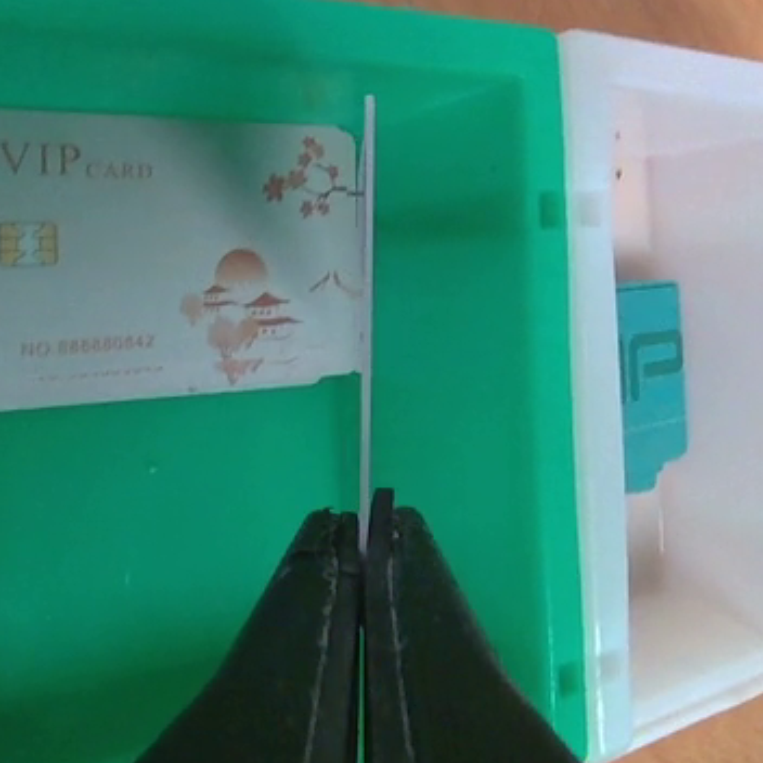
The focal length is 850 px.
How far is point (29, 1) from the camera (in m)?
0.116
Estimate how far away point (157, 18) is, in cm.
12.5
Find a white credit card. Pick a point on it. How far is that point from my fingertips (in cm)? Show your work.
Where the fingertips would meet: pixel (363, 556), depth ≈ 9.5 cm
White credit card: pixel (154, 256), depth ≈ 18.3 cm
Ahead = object depth - fingertip depth = 18.3 - 9.5 = 8.8 cm
Right of the fingertips ≈ -4.4 cm
Down from the fingertips ≈ -3.4 cm
Total distance = √(ahead² + right² + down²) = √(8.8² + (-4.4)² + (-3.4)²) = 10.4 cm
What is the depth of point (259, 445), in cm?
21.2
